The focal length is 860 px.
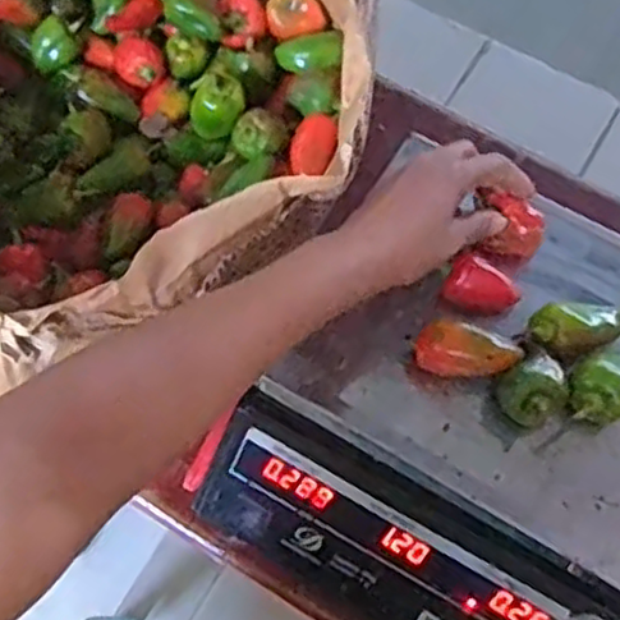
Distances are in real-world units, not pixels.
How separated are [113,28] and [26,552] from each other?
54.3cm

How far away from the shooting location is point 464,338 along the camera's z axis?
556mm

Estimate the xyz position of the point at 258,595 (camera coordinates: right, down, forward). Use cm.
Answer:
(-6.3, 34.7, 102.5)

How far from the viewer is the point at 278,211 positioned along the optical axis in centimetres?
50.8

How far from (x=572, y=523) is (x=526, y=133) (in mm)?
790

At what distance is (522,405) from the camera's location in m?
0.540

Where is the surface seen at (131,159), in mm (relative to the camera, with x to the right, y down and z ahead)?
(-143, -119, 680)

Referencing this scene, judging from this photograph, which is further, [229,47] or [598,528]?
[229,47]

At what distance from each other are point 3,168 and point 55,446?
41.3 cm

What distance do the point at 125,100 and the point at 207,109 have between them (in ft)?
0.268

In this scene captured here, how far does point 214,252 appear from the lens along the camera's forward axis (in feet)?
1.607

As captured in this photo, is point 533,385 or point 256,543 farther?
point 256,543

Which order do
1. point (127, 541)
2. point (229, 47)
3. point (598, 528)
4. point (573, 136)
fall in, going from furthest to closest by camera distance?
point (573, 136) → point (127, 541) → point (229, 47) → point (598, 528)

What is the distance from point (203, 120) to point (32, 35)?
18.6cm

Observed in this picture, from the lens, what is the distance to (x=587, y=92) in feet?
4.061

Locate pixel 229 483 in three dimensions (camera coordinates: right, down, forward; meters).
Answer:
(-0.058, 0.125, 0.605)

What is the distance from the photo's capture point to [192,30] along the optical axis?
0.735 metres

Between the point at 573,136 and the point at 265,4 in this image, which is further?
the point at 573,136

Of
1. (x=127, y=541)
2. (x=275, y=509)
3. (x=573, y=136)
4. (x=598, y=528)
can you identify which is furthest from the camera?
(x=573, y=136)

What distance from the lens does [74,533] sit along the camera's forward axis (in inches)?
14.02

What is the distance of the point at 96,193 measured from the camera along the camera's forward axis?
67.3 cm

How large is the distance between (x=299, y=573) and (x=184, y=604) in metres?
0.466

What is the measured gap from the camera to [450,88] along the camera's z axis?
1.232 metres
